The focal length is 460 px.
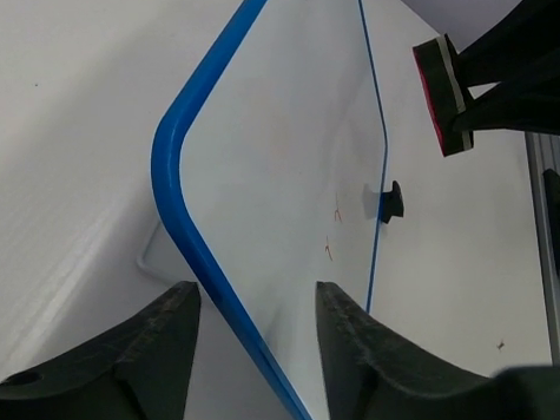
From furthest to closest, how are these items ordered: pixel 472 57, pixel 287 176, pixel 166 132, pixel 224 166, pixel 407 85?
1. pixel 407 85
2. pixel 472 57
3. pixel 287 176
4. pixel 224 166
5. pixel 166 132

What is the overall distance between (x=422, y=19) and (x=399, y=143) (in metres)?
0.42

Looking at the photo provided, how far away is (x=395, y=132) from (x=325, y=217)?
29.1 centimetres

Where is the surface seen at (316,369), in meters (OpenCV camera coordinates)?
(0.016, 0.071, 0.201)

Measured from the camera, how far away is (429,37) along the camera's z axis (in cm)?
70.7

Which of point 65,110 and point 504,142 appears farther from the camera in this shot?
point 504,142

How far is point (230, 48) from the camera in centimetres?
14.2

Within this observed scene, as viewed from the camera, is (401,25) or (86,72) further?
(401,25)

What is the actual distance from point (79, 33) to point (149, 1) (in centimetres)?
8.3

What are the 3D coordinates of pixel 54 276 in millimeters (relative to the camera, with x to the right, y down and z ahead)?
(-112, 33, 225)

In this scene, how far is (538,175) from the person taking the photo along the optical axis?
0.64 metres

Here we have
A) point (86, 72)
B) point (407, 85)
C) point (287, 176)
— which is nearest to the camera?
point (287, 176)

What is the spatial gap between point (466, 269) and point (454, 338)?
0.09m

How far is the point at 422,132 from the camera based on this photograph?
0.53 meters

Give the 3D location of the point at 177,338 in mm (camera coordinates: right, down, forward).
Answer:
(-27, 33, 118)

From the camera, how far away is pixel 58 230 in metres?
0.24

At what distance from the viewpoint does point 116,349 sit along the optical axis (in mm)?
86

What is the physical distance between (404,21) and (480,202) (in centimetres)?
31.4

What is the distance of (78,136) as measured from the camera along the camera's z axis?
0.28m

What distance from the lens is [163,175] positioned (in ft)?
0.34

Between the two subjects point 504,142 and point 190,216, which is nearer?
point 190,216

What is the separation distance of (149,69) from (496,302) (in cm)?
36.4

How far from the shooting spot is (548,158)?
0.69 m
